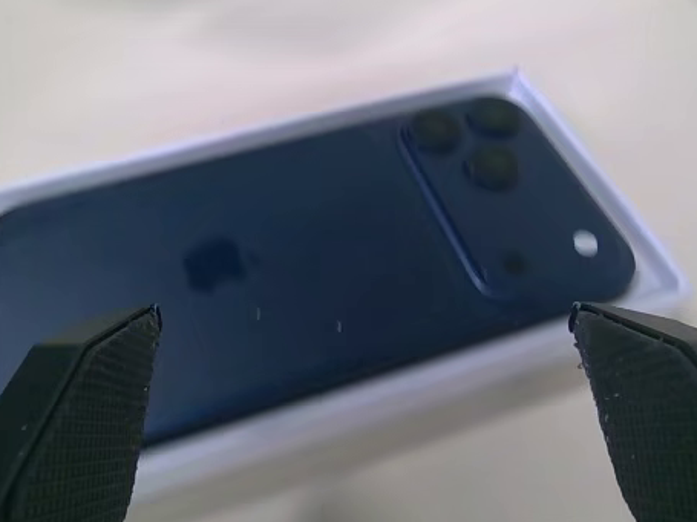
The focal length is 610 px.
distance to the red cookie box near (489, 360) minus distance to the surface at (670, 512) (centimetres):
no red cookie box in this image
